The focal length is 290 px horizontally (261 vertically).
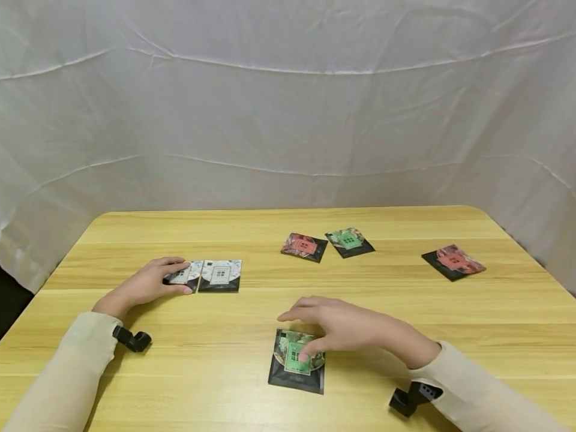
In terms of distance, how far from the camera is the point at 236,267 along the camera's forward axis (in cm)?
59.5

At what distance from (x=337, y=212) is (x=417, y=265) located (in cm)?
23.4

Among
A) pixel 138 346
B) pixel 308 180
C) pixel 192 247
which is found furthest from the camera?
pixel 308 180

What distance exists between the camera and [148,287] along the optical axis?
473 millimetres

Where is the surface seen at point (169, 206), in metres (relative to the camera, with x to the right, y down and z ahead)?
(-0.321, -0.029, 0.743)

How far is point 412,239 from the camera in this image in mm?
690

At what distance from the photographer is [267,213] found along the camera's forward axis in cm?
75.2

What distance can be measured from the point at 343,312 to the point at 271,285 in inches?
7.88

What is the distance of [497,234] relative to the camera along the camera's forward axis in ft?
2.331

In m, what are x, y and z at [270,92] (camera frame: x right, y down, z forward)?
(-0.036, -0.273, 0.571)

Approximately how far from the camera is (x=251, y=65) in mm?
534

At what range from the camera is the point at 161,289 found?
508mm

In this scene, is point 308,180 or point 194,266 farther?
point 308,180

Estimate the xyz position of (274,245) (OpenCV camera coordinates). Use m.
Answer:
(-0.031, 0.075, 0.659)

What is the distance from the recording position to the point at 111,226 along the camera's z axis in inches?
26.28

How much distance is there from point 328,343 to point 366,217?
0.421 meters

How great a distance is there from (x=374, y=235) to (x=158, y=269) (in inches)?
19.05

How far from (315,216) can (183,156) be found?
365 mm

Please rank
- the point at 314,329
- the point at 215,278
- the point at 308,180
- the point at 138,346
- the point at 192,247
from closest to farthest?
the point at 138,346 → the point at 314,329 → the point at 215,278 → the point at 192,247 → the point at 308,180

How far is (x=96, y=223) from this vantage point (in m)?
0.670

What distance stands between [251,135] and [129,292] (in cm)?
42.3

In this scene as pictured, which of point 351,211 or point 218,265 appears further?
point 351,211

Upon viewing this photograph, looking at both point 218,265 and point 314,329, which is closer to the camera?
point 314,329
